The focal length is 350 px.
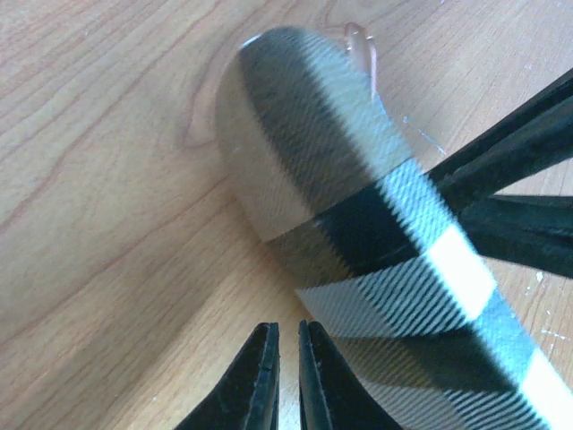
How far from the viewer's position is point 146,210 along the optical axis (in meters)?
0.119

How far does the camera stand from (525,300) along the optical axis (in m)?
0.195

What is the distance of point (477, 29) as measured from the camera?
0.233 metres

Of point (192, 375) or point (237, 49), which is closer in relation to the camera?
point (192, 375)

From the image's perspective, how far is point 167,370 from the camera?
11.2cm

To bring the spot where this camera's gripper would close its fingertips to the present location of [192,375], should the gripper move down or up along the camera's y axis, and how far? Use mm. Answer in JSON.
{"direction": "down", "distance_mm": 18}

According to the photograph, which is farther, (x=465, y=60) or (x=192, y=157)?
(x=465, y=60)

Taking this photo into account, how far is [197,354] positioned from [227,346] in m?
0.011

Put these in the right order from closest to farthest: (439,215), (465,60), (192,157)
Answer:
1. (439,215)
2. (192,157)
3. (465,60)

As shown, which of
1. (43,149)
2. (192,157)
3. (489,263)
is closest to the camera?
(43,149)

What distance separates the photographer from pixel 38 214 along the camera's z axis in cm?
10.5

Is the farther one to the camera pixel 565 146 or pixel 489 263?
pixel 489 263

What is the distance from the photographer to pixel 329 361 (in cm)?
7.0

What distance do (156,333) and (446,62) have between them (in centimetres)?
21.5

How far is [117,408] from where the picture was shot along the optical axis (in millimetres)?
104

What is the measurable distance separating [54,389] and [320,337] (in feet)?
0.258

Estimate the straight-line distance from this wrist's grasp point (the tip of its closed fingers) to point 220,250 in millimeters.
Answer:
46

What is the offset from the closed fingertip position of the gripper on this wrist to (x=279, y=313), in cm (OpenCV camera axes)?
(-0.3, 0.2, 3.7)

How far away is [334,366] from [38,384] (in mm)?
86

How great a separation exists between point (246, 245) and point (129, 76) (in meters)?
0.075

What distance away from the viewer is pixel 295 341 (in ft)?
0.431

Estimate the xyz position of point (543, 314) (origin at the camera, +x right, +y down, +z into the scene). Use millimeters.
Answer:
(149, 57, 199)

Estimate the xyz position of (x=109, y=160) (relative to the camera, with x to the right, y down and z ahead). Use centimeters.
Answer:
(-5.9, -1.9, 11.7)

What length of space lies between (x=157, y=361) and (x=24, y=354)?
0.118 feet

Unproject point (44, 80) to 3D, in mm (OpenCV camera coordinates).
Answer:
(-79, -45, 114)

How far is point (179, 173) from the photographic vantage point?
0.127 meters

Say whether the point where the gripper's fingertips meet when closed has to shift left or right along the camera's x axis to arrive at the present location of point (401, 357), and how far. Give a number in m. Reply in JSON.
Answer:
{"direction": "right", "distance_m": 0.027}
